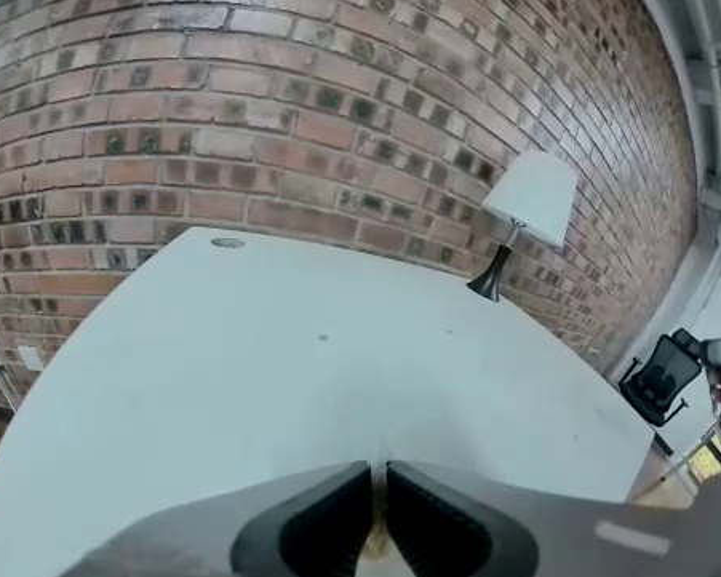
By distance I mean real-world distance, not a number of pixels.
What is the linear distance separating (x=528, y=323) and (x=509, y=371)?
1.027 ft

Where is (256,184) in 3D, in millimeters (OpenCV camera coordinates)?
(-204, -212, 461)

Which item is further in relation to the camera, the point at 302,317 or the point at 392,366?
the point at 302,317

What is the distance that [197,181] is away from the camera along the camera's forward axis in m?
0.423

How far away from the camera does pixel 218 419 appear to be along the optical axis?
0.120 metres

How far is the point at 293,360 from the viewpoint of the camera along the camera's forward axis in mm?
187

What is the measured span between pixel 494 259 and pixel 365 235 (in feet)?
1.086

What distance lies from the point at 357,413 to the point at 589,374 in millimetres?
504

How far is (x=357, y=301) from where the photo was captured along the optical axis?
1.061ft

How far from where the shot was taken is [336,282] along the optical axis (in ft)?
1.205

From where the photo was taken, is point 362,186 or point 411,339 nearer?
point 411,339

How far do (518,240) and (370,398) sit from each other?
30.21 inches

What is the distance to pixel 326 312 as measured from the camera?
27.4cm

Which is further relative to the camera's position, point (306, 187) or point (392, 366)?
point (306, 187)

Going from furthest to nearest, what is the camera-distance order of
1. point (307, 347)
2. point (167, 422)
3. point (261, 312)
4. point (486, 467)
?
1. point (261, 312)
2. point (307, 347)
3. point (486, 467)
4. point (167, 422)

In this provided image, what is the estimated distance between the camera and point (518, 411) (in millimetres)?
197

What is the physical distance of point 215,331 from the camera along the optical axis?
192mm

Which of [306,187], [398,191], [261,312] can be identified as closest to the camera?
[261,312]

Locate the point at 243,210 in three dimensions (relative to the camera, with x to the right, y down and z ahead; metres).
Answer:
(-0.235, -0.166, 0.474)

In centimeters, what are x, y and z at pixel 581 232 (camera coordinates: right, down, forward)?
(85.7, -26.6, 76.5)

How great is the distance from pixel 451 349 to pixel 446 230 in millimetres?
429

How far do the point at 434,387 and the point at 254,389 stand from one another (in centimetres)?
15.2

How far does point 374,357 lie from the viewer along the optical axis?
0.724 ft
